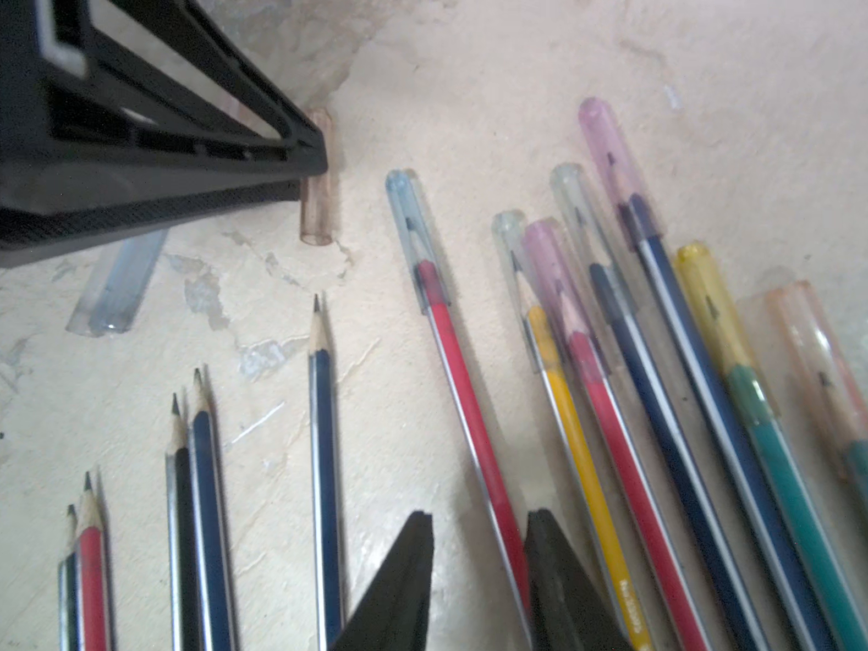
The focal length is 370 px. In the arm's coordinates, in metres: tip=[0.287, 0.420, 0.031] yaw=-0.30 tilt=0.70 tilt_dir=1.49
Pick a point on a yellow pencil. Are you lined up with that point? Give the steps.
Yellow pencil: at (510, 221)
Going straight down, the gripper lands at: (488, 528)
Gap right in the picture ≈ 0.007 m
Gap up in the picture ≈ 0.085 m
Picture right, in the arm's axes = (cos(yaw), sin(yaw)) = (cos(-0.30), sin(-0.30)) = (0.955, -0.296)
Picture up, in the arm's axes = (-sin(yaw), cos(yaw)) = (0.296, 0.955)
Move = gap right · picture right + gap up · picture up = 0.007 · (0.955, -0.296) + 0.085 · (0.296, 0.955) = (0.032, 0.079) m
New position = tip + move = (0.287, 0.420) + (0.032, 0.079) = (0.319, 0.499) m
Length of the move = √(0.032² + 0.079²) = 0.085 m
Lined up (within 0.02 m)? 0.085 ≥ 0.02, so no
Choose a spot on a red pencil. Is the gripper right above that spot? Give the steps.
Red pencil: at (95, 640)
Going straight down, the gripper lands at: (488, 528)
Gap right in the picture ≈ -0.134 m
Gap up in the picture ≈ -0.040 m
Picture right, in the arm's axes = (cos(yaw), sin(yaw)) = (cos(-0.30), sin(-0.30)) = (0.955, -0.296)
Picture up, in the arm's axes = (-sin(yaw), cos(yaw)) = (0.296, 0.955)
Move = gap right · picture right + gap up · picture up = -0.134 · (0.955, -0.296) + (-0.040) · (0.296, 0.955) = (-0.140, 0.001) m
New position = tip + move = (0.287, 0.420) + (-0.140, 0.001) = (0.147, 0.421) m
Length of the move = √((-0.140)² + 0.001²) = 0.140 m
Lined up (within 0.02 m)? 0.140 ≥ 0.02, so no
